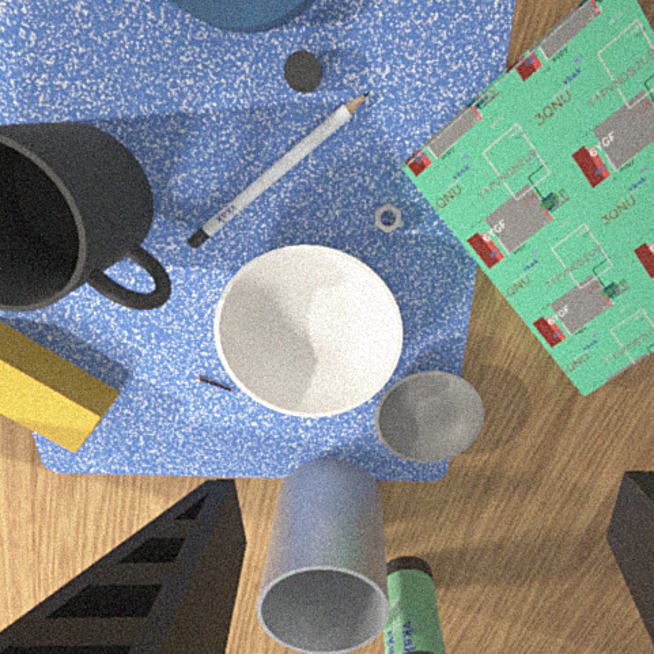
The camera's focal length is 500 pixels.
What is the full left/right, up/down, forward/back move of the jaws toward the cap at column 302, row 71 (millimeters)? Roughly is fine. left 45, up 78, forward 241
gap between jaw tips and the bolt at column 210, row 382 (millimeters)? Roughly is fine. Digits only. 303
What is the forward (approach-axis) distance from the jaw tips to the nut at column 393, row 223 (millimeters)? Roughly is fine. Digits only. 247
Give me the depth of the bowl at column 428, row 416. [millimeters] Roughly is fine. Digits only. 383
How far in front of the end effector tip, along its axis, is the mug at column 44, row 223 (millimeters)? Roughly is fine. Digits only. 247
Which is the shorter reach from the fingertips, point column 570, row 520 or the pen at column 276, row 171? pen at column 276, row 171
